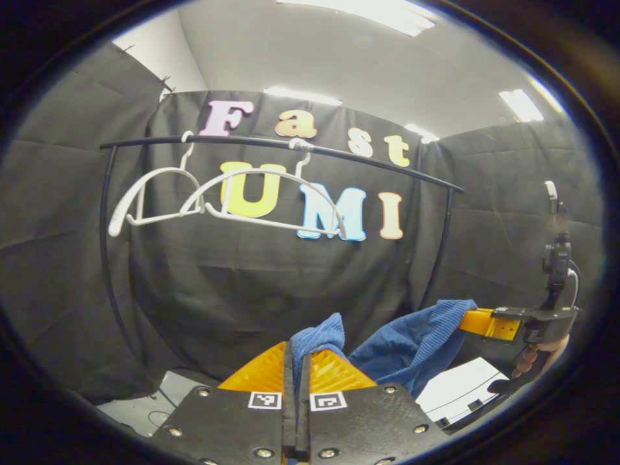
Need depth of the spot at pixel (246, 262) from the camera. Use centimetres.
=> It's 91.9 centimetres away.
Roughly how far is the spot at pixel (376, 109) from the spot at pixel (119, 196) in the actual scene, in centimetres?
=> Approximately 158.9 centimetres.
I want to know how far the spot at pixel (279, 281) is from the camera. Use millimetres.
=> About 968 millimetres from the camera.
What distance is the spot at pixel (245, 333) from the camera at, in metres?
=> The camera is 0.957 metres from the spot at pixel (245, 333).
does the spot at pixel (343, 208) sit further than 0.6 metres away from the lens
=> yes
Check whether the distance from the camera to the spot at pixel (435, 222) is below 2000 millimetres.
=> yes
